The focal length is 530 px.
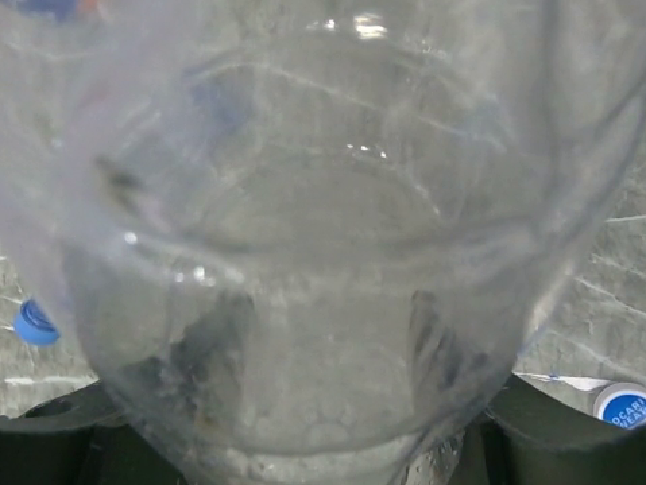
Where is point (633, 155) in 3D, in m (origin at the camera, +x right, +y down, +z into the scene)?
(0.153, -0.043, 0.251)

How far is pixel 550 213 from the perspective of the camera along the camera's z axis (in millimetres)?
270

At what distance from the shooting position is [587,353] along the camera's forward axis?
25.3cm

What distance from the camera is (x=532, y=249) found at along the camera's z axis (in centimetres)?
27.3

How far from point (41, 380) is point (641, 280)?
416 mm

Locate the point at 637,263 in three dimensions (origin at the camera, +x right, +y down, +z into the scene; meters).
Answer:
(0.153, 0.010, 0.247)

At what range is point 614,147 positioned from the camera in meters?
0.26

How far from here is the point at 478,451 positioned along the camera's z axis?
0.07 meters

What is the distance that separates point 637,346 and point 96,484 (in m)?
0.26

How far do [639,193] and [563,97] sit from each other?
0.06 m

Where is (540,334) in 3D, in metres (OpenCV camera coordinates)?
(0.112, 0.048, 0.264)

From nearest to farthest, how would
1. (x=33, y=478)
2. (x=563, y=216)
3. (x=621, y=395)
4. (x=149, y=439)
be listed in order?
(x=33, y=478), (x=149, y=439), (x=621, y=395), (x=563, y=216)

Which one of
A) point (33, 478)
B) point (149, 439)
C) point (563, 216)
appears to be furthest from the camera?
point (563, 216)

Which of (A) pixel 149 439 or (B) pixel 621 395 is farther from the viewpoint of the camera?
(B) pixel 621 395

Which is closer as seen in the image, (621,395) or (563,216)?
(621,395)

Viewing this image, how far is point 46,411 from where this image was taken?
7.8 centimetres

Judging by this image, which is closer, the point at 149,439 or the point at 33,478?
the point at 33,478

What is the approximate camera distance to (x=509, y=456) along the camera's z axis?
0.06 meters

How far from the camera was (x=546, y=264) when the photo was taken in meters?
0.27

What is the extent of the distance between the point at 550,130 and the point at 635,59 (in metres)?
0.05

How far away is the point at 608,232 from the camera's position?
253 millimetres

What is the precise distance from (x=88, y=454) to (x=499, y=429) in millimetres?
51

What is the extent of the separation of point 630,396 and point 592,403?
0.02m
